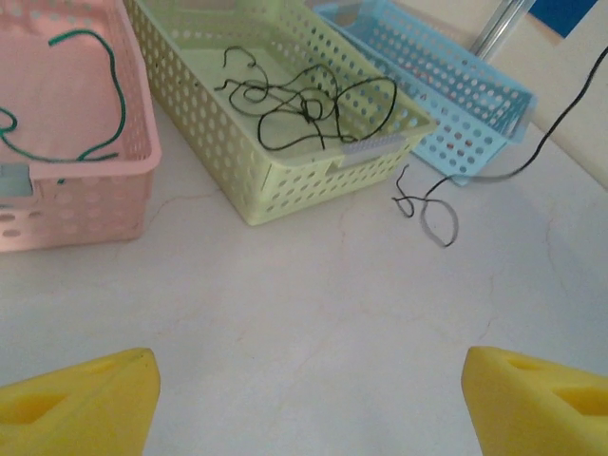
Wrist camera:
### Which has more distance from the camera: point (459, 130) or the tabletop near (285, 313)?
point (459, 130)

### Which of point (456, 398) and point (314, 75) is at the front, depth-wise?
point (456, 398)

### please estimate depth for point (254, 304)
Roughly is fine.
27 cm

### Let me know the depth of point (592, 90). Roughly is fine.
64 cm

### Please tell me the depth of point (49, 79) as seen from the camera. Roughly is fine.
34 cm

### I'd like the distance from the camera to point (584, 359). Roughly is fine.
35 cm

